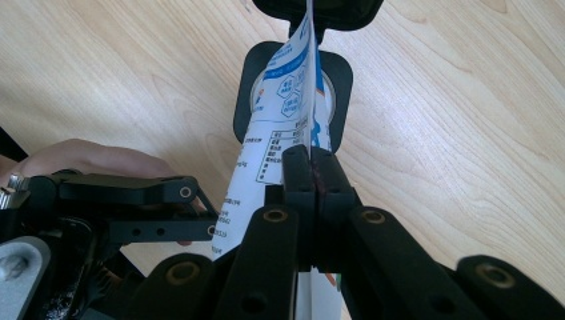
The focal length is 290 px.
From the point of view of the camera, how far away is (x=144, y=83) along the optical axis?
0.272 meters

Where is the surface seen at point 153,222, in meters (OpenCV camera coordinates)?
(-0.059, 0.029, 0.133)

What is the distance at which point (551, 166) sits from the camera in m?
0.277

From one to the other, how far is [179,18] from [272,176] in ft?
0.698

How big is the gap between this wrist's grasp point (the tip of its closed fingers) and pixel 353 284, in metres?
0.048

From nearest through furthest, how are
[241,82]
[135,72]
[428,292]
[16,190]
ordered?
1. [428,292]
2. [16,190]
3. [241,82]
4. [135,72]

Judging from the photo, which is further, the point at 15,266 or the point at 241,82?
the point at 241,82

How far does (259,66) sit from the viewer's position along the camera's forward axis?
0.191 m

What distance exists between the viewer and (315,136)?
0.133m

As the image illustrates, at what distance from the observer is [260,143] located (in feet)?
0.519

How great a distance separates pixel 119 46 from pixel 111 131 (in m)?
0.081

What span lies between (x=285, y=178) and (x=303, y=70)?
0.086 metres

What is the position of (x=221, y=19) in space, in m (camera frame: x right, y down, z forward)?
(-0.056, -0.132, 0.270)

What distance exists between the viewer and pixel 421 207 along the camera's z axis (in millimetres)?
278

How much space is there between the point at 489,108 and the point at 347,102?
0.577ft

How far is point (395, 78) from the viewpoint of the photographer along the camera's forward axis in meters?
0.273

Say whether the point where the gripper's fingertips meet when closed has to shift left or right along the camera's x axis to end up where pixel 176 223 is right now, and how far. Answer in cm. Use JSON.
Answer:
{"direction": "left", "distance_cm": 5.9}

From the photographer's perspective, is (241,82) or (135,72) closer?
(241,82)

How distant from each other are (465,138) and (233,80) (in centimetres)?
22.8

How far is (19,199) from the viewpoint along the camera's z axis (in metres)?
0.116

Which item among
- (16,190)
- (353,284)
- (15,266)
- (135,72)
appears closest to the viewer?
(353,284)

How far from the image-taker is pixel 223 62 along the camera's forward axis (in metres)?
0.272

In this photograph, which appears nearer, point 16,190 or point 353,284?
point 353,284

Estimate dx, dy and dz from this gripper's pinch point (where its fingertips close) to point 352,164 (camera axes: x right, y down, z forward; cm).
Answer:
(5.8, -0.2, 16.4)

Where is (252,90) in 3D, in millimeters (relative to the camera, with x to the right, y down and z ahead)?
(-19, -46, 191)

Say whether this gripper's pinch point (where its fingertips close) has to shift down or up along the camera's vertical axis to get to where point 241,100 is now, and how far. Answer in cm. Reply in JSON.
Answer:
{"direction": "up", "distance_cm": 4.6}

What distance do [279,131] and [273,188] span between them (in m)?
0.065
